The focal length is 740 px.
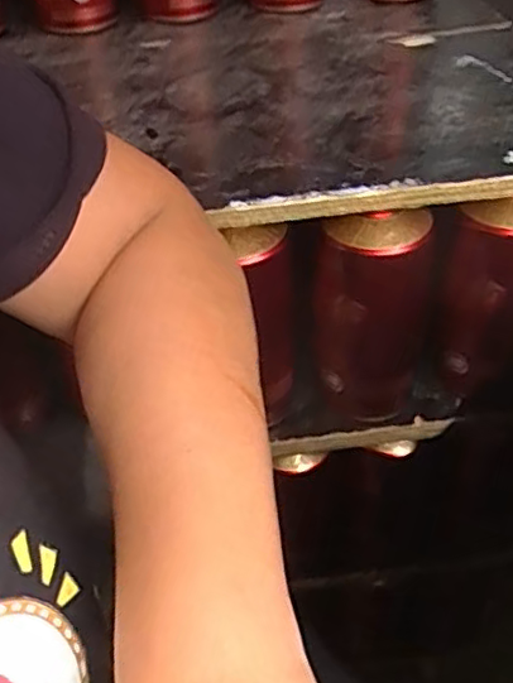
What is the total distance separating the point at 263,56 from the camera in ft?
1.992

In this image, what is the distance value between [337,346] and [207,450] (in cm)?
30.8

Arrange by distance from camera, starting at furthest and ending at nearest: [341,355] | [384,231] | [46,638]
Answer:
[341,355], [384,231], [46,638]

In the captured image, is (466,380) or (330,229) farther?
(466,380)

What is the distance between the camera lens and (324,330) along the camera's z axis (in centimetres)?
54.0

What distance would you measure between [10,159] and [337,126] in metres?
0.283

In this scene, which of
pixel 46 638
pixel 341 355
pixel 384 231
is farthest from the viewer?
pixel 341 355

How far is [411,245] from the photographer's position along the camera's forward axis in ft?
1.581

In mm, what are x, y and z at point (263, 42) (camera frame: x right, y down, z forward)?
(6, -264, 641)

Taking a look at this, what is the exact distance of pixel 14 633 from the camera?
0.218 meters

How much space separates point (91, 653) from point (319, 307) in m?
0.325

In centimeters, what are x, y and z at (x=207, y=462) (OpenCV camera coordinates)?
(-1.6, 3.9, 24.2)

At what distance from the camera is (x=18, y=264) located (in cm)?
27.0

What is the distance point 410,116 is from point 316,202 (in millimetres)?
130

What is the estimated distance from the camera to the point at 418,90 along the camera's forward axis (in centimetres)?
51.9

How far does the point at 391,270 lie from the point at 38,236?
270mm

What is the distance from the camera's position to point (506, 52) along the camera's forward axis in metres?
0.570

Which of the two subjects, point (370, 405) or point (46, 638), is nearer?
point (46, 638)

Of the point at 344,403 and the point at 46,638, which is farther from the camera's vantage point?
the point at 344,403

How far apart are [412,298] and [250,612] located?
0.327 m

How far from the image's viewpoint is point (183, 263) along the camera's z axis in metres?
0.302

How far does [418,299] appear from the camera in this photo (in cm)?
49.9

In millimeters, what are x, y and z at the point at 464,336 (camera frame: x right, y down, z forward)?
(152, -4, 539)
